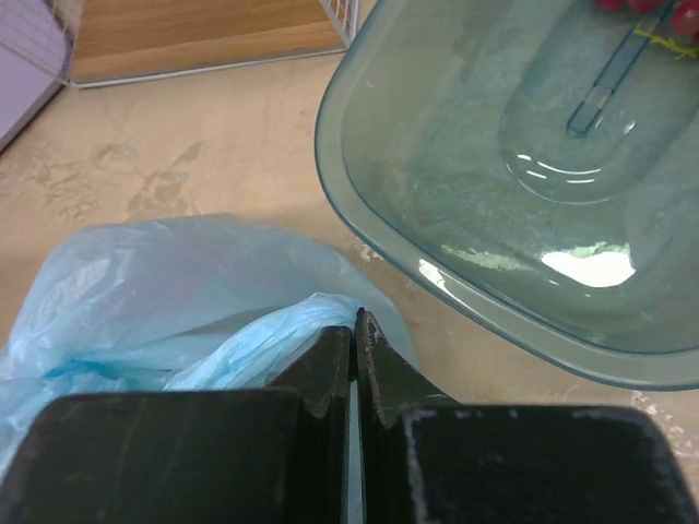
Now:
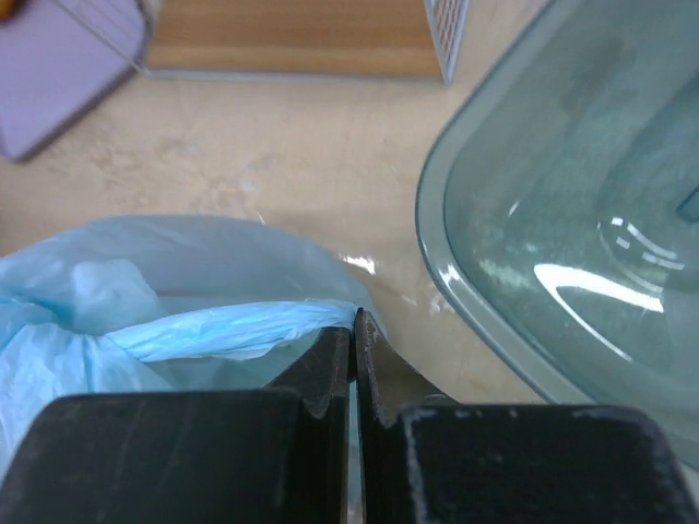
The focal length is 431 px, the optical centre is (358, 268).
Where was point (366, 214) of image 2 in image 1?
[292, 183]
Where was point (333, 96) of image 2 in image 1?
[250, 79]
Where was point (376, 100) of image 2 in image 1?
[289, 77]
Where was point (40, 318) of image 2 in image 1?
out of view
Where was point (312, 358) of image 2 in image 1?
on the gripper
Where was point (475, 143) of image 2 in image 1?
[366, 89]
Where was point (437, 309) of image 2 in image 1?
[367, 260]
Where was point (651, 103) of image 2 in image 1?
[535, 37]
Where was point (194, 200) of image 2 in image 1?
[133, 198]
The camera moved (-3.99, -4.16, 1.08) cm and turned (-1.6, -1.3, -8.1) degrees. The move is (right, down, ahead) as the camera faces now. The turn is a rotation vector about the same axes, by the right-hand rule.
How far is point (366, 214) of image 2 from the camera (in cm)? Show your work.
Match in image 1: (292, 183)
Lens distortion: small
Without the rotation = (292, 183) rotated by (1.6, 1.3, 8.1) degrees = (315, 163)
Parallax in x = 315 - 366 = -51 px
Pixels from centre = 315 - 358 = -43 px
Depth = (focal length * move right - pixels from centre * move ahead) / parallax = (431 * (-3.99) - (-43) * 1.08) / (-51) = (-1719.69 - (-46.44)) / (-51) = -1673.25 / (-51) = 32.8 cm
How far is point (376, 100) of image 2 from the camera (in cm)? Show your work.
Match in image 1: (289, 77)
Lens distortion: small
Without the rotation = (289, 77) rotated by (1.6, 1.3, 8.1) degrees = (327, 56)
Parallax in x = 327 - 376 = -49 px
Pixels from centre = 327 - 358 = -31 px
Depth = (focal length * move right - pixels from centre * move ahead) / parallax = (431 * (-3.99) - (-31) * 1.08) / (-49) = (-1719.69 - (-33.48)) / (-49) = -1686.21 / (-49) = 34.4 cm
